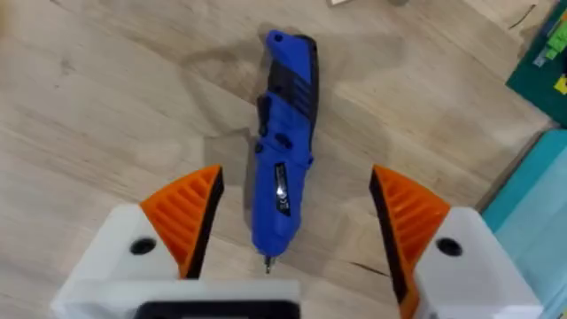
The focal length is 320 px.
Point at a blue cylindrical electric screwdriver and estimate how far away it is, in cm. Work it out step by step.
Position in the image: (284, 151)
Opposite edges: (277, 256), (292, 35)
Size in pixels = √((292 − 277)² + (256 − 35)²) = 222 px
Actual size ≈ 19.7 cm
Distance = focal length × actual size / size in pixels = 320 × 19.7 / 222 = 28.4 cm
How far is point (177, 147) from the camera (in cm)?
30.2
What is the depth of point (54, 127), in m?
0.28
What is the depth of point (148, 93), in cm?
28.6
